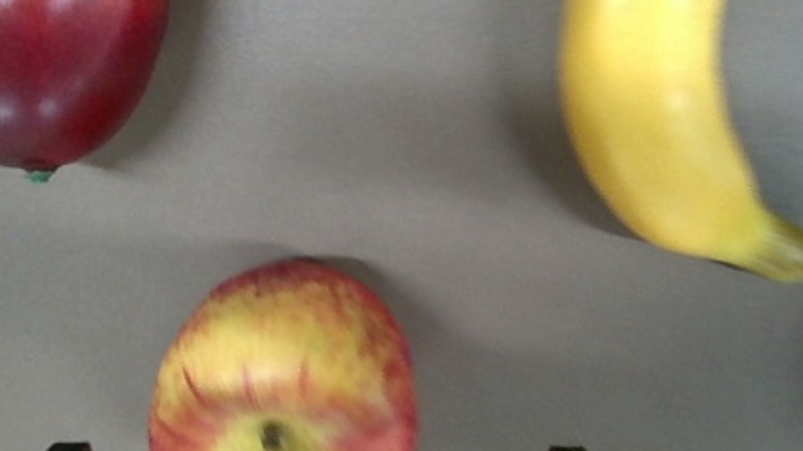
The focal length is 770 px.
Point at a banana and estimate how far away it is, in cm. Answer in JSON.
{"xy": [680, 10], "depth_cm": 18.6}
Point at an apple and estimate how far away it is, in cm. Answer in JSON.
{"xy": [285, 410], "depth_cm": 18.6}
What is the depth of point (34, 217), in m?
0.245
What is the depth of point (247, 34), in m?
0.230
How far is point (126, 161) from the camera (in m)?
0.240
